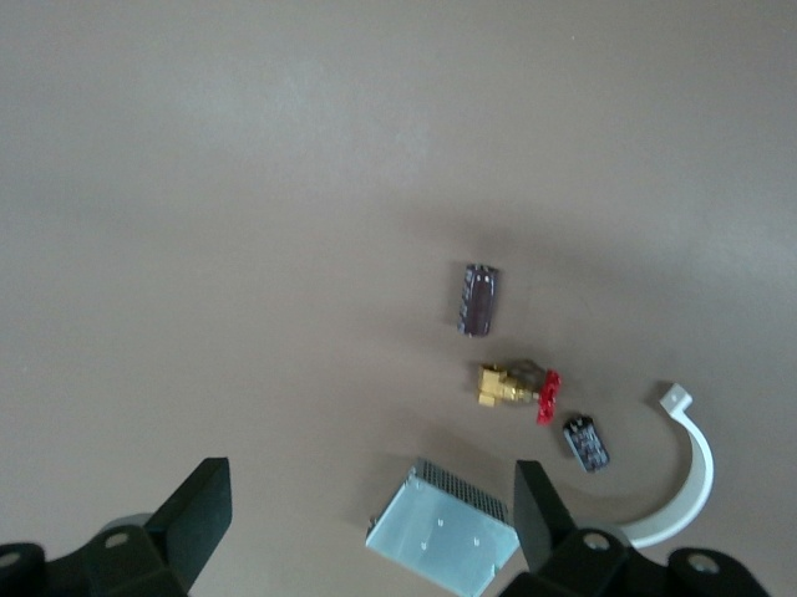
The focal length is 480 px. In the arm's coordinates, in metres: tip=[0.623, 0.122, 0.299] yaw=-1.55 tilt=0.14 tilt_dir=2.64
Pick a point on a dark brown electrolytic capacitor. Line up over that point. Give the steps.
Dark brown electrolytic capacitor: at (480, 276)
Going straight down, the gripper lands at: (414, 302)
Gap right in the image ~ 0.060 m
Gap up in the image ~ 0.028 m
Image right, in the arm's axes = (cos(yaw), sin(yaw)) = (cos(-1.55), sin(-1.55)) = (0.021, -1.000)
Image up, in the arm's axes = (-sin(yaw), cos(yaw)) = (1.000, 0.021)
Move = gap right * image right + gap up * image up = 0.060 * (0.021, -1.000) + 0.028 * (1.000, 0.021) = (0.029, -0.059) m
Target = tip + move = (0.623, 0.122) + (0.029, -0.059) = (0.652, 0.063) m
Distance to move = sqrt(0.029**2 + (-0.059)**2) = 0.066 m
Lined up already (within 0.02 m)? 0.066 >= 0.02, so no
